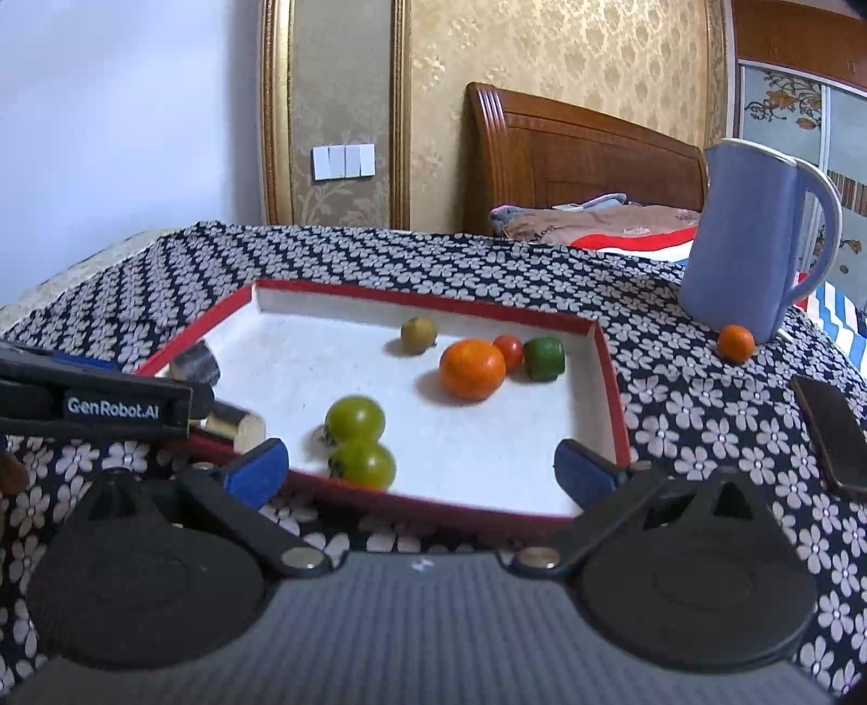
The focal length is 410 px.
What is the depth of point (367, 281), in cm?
46.6
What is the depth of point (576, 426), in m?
0.252
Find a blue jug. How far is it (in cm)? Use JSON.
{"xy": [738, 277], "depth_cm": 35.9}
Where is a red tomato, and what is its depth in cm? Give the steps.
Pixel: (510, 346)
Edges: (503, 335), (518, 365)
Apparent span = sqrt((518 - 503)**2 + (365 - 335)**2) = 34 px
True span ~ 2.5 cm
Depth = focal length * true span / apparent span = 410 * 2.5 / 34 = 30.1 cm
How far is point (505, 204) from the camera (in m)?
1.192
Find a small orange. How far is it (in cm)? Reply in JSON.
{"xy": [736, 346], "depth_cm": 31.9}
